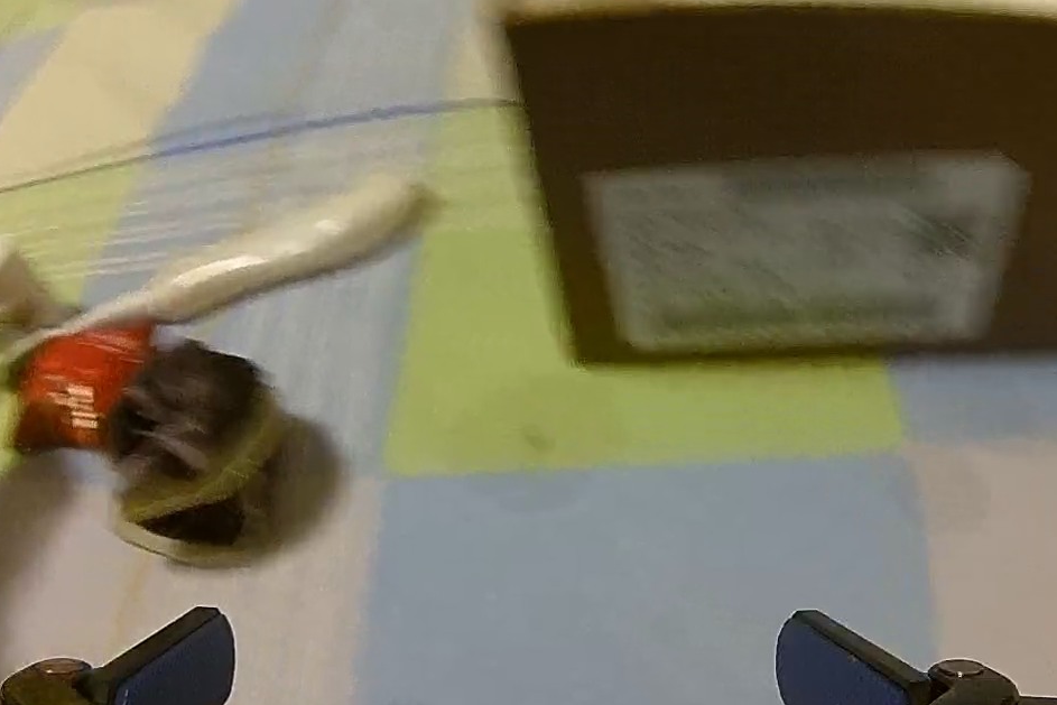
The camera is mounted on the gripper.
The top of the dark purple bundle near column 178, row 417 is 1.5 in above the table.
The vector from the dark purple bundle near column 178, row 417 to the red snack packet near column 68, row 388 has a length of 2.5 in.
